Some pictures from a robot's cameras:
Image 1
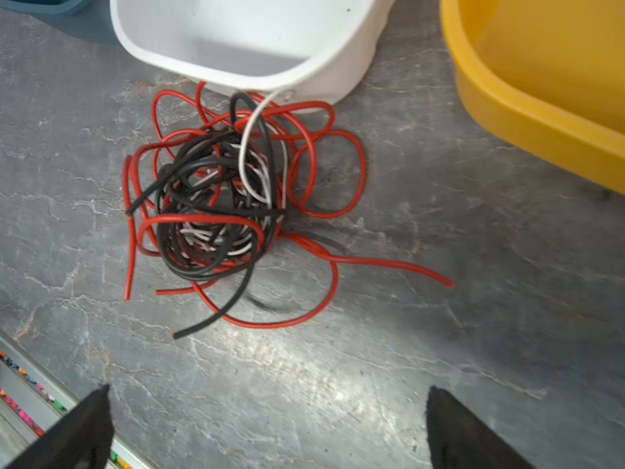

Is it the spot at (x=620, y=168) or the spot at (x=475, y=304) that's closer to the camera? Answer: The spot at (x=620, y=168).
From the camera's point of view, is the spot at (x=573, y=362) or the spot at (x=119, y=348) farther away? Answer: The spot at (x=119, y=348).
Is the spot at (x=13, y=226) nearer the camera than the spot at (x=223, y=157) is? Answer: No.
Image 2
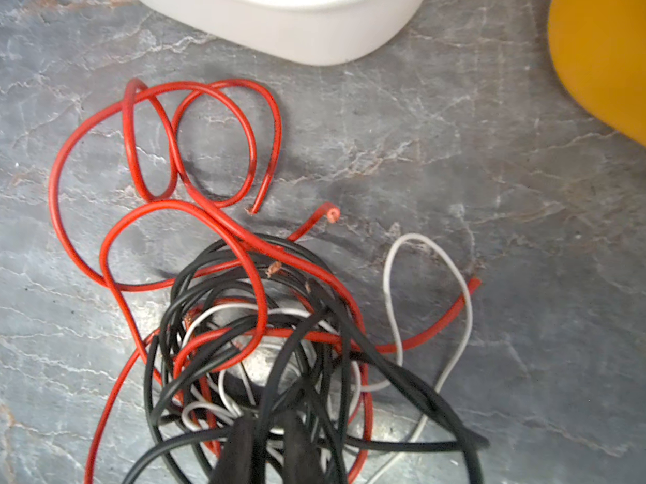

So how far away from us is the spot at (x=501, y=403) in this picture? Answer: 6.0 in.
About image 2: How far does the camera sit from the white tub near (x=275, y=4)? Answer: 3.5 in.
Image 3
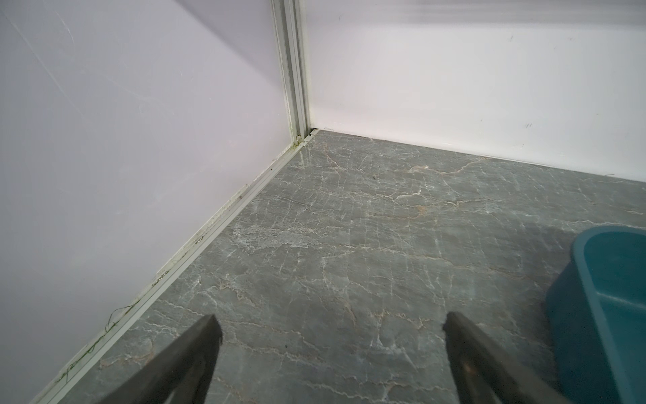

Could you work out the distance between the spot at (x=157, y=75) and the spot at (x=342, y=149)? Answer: 10.6 in.
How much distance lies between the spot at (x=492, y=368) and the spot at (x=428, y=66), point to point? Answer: 15.8 in.
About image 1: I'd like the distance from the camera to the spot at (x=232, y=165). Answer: 6.8 in.
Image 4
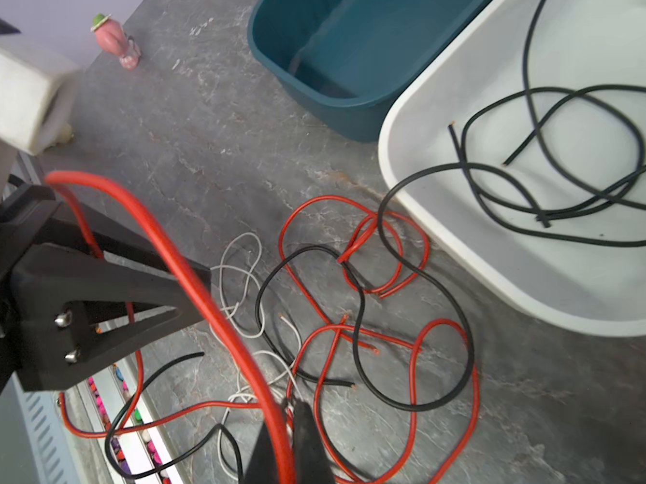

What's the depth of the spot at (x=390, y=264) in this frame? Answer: 9.8 in.
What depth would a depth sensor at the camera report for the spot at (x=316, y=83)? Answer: 12.2 in.
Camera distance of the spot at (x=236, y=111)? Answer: 13.3 in.
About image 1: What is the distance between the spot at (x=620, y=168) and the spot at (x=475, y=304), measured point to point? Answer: 3.2 in.
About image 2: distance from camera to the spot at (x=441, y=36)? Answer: 5.9 in.
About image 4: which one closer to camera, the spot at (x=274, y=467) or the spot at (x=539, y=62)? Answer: The spot at (x=274, y=467).
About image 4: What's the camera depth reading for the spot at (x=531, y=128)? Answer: 9.6 in.
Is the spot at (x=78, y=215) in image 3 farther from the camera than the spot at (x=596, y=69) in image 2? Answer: Yes.
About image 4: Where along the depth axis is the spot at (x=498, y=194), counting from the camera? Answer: 9.4 in.
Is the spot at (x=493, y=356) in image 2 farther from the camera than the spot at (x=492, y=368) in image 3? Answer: Yes.
